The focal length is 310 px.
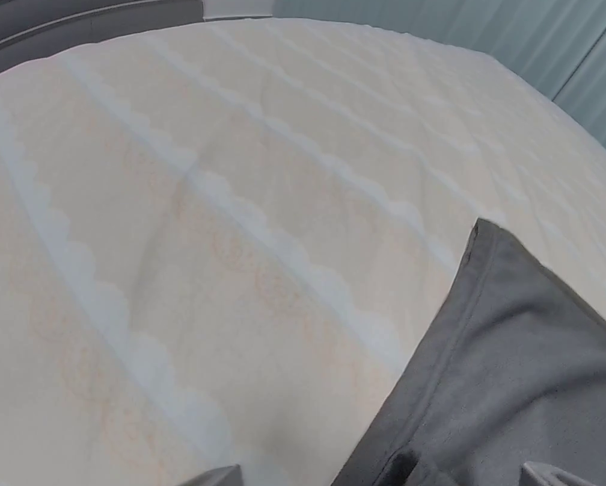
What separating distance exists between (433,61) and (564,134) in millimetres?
341

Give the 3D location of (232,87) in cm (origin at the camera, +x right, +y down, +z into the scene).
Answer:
(-6.2, -13.1, 26.2)

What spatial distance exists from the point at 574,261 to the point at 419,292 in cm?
19.2

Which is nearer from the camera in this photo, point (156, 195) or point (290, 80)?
point (156, 195)

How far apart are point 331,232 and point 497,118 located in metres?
0.405

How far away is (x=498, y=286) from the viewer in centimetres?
15.7

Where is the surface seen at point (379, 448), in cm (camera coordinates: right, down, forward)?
(2.5, 7.4, 9.4)

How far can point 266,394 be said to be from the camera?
0.105m

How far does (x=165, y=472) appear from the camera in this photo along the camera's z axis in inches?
3.19

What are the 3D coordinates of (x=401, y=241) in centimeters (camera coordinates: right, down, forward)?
(5.5, -0.2, 17.3)

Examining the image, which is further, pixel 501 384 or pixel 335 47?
pixel 335 47

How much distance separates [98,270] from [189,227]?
0.145 ft

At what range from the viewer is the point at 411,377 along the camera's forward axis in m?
0.117

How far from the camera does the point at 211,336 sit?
0.117 m

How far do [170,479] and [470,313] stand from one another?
5.93 inches

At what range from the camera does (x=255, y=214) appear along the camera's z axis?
16.4 centimetres

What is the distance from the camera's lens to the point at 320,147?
222mm

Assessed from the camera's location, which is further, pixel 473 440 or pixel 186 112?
pixel 186 112

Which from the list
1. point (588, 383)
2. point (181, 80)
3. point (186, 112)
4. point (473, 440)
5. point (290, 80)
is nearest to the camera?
point (473, 440)

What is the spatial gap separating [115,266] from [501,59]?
5.378ft

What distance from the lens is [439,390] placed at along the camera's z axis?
112mm

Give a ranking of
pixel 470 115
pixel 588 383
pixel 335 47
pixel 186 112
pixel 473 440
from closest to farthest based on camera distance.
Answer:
pixel 473 440 < pixel 588 383 < pixel 186 112 < pixel 470 115 < pixel 335 47

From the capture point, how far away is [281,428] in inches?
3.84
